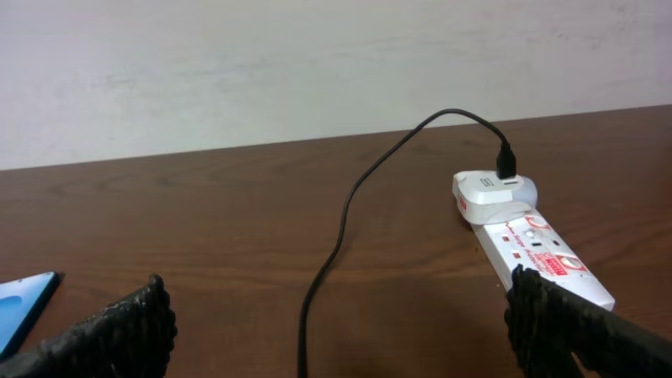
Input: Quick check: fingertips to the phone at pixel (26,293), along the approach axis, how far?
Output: 20 cm.
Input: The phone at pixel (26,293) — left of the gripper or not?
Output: Yep.
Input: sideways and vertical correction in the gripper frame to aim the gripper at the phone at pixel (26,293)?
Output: Left by 32 cm and down by 18 cm.
